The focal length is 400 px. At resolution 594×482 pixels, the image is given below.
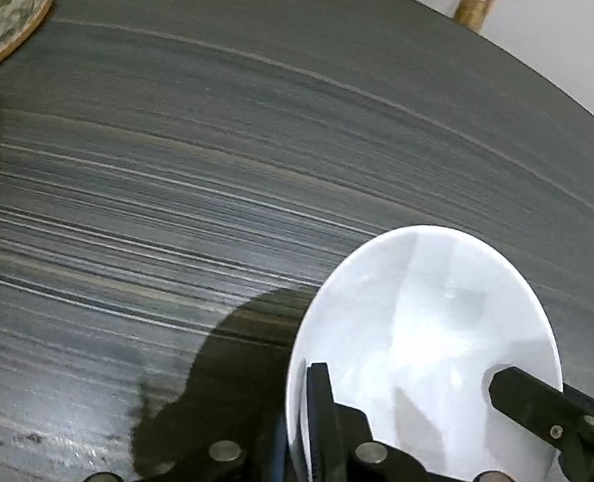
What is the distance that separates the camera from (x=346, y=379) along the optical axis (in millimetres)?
129

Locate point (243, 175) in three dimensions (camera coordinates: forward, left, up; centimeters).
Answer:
(19.3, 2.7, 3.3)

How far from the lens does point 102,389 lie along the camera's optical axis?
0.146 metres

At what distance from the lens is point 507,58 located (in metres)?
0.307

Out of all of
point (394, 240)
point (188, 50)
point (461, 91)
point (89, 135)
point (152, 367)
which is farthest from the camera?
point (461, 91)

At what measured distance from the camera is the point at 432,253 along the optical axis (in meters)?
0.124

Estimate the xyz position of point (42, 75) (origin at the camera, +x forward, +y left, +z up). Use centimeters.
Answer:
(17.8, 14.5, 9.7)

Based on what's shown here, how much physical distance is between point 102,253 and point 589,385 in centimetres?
33.2

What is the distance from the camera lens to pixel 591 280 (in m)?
0.254

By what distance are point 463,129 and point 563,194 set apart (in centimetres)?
11.1

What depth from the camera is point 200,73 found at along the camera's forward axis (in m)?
0.205

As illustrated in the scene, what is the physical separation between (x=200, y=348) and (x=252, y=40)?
0.182m

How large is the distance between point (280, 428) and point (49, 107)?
19.7 centimetres

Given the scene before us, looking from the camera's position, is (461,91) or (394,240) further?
(461,91)

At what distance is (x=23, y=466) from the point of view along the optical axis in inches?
4.84

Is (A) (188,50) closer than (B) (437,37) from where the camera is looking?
Yes

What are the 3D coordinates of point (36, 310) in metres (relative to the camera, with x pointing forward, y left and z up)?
(0.146, 0.116, -0.030)

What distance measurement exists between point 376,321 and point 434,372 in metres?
0.033

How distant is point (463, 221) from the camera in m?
0.226

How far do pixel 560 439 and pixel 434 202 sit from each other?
6.05 inches

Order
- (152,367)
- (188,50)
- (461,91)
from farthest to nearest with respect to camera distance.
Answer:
1. (461,91)
2. (188,50)
3. (152,367)

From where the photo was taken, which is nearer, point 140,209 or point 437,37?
point 140,209

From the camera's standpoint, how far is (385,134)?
0.228 meters
